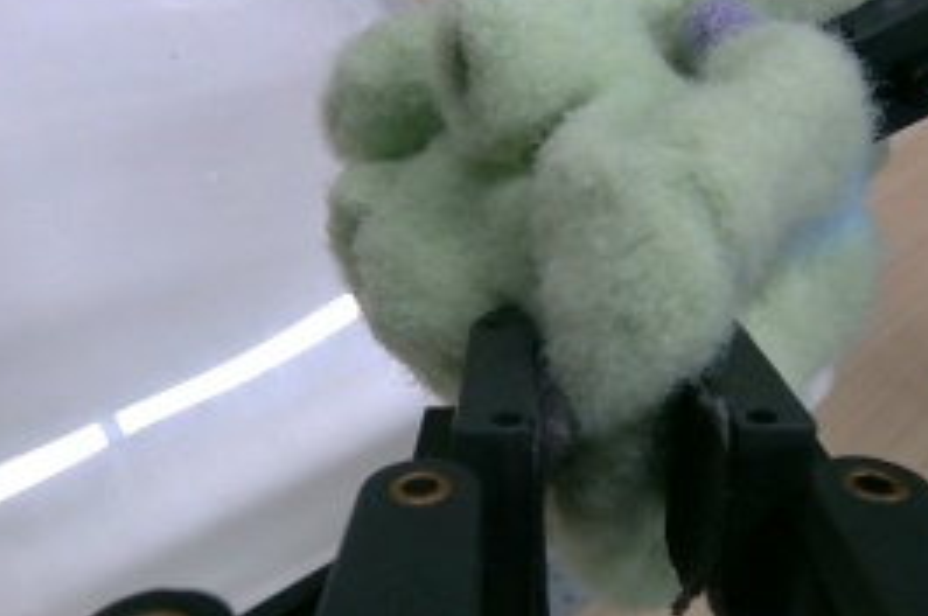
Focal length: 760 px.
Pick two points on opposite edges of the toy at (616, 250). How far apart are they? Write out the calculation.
Real size ≈ 7.9 cm
Opposite edges: (334, 250), (870, 250)
Size in the image = 870 − 334 = 536 px
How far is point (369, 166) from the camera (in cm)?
11.2
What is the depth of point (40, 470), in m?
0.180
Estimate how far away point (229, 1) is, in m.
0.267
